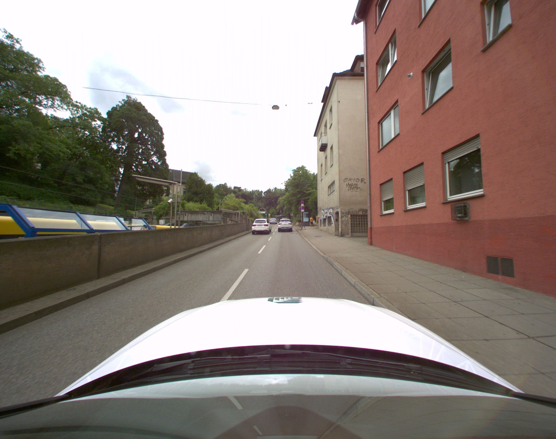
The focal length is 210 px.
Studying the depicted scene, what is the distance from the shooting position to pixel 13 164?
26.3 m

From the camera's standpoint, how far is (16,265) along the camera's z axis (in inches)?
135

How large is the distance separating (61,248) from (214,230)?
9.09 m

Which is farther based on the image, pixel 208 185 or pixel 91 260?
pixel 208 185

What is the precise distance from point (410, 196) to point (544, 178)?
4.17 meters

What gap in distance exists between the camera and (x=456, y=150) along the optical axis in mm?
5355

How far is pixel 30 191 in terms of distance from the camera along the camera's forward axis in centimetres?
2457

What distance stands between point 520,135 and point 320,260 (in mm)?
5819

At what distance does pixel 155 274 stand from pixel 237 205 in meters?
20.3

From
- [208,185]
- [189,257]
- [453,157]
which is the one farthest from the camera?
[208,185]

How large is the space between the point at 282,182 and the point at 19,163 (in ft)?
132

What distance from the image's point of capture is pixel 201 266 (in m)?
6.96

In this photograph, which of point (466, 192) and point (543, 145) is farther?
point (466, 192)

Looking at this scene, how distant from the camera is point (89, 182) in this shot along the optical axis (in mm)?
34975

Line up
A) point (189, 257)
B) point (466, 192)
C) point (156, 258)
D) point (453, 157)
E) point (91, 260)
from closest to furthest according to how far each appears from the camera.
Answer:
point (91, 260) → point (466, 192) → point (453, 157) → point (156, 258) → point (189, 257)

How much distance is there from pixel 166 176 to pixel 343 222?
30464 millimetres

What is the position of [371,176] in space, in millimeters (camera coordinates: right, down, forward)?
(4453, -2029, 10361)

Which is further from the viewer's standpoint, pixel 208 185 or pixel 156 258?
pixel 208 185

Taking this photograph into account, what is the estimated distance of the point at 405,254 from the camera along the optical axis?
24.1ft

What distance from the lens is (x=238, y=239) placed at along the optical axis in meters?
16.2

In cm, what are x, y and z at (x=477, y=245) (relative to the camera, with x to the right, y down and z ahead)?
(438, 61, 466)

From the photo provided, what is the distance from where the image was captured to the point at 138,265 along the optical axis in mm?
6320

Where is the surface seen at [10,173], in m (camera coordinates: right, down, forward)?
(-35.41, -5.81, 27.17)
